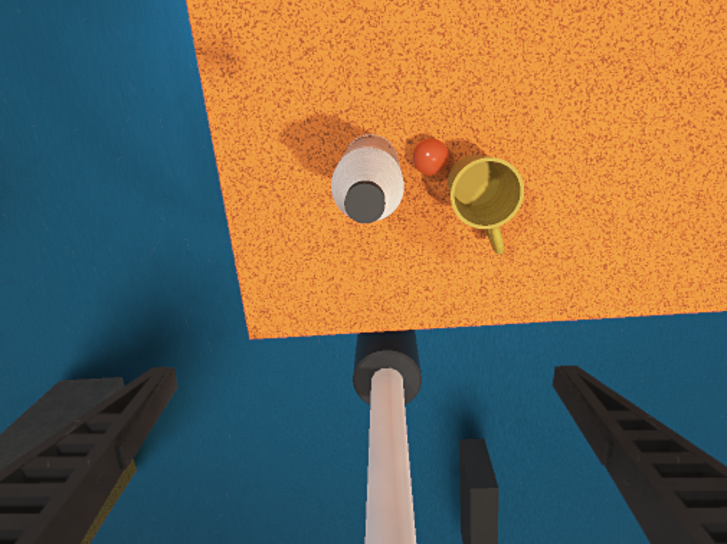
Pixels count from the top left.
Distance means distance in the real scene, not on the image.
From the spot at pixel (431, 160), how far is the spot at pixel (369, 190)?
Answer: around 17.1 centimetres
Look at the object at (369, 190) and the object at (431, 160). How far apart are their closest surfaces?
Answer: around 1.5 centimetres
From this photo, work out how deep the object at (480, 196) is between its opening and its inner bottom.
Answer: around 6.2 centimetres
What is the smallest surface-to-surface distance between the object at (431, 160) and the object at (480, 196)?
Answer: around 0.9 centimetres
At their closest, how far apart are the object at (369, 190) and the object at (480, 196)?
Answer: around 5.2 centimetres
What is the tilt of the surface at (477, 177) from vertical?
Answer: around 90°
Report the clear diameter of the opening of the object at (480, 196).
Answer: around 6.6 centimetres
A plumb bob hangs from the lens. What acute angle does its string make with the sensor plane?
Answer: around 68°
